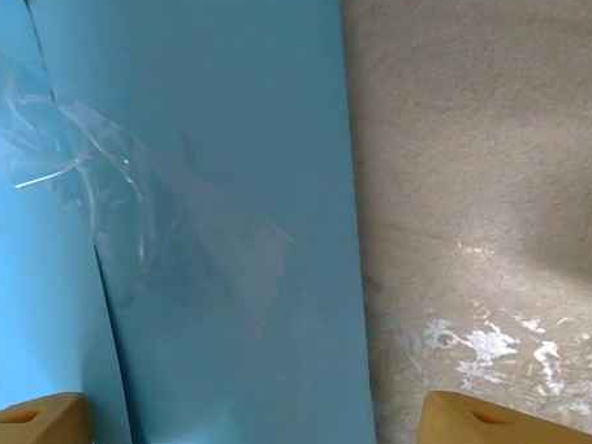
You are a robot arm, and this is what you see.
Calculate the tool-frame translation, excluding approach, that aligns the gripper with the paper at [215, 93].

Move 0.7 cm to the left and 5.4 cm up.

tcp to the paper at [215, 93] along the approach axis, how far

Roughly 1.8 cm ahead of the tips.

